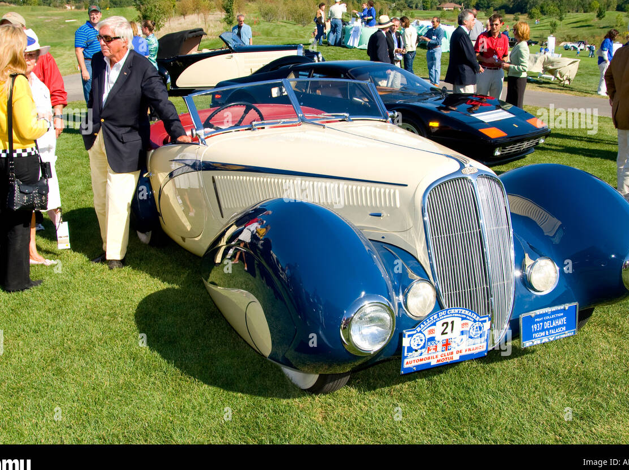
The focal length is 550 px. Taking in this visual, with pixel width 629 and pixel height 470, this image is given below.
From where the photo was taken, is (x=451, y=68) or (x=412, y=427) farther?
(x=451, y=68)

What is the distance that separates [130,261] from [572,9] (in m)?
64.6

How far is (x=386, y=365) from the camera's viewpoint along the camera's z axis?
361cm

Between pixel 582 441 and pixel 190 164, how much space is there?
331cm

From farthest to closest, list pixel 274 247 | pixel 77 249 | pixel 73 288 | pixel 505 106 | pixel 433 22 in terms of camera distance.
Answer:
1. pixel 433 22
2. pixel 505 106
3. pixel 77 249
4. pixel 73 288
5. pixel 274 247

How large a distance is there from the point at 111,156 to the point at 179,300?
140cm

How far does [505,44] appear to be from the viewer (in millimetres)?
9747

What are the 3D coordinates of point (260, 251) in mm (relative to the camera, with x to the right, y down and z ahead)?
(-291, 87, 2960)

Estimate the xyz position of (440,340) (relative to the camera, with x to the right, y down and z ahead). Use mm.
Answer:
(661, 551, 2887)

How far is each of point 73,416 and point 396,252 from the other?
2.05 meters

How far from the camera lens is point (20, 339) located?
387 centimetres

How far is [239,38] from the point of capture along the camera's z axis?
537 inches

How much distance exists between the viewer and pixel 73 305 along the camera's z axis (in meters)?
4.36

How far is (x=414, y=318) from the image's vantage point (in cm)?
298

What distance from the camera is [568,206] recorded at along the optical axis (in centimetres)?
362

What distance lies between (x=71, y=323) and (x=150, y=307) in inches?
22.7

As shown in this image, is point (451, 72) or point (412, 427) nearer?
point (412, 427)

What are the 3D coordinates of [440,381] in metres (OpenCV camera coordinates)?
(0.78, 0.90, 3.41)

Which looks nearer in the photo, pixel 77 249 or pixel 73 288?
pixel 73 288

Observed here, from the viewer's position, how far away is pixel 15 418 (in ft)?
10.1

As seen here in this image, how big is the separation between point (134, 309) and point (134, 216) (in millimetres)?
1278

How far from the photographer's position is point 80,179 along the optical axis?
793 centimetres

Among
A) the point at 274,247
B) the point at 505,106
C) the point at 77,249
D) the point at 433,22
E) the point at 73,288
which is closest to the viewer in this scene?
the point at 274,247
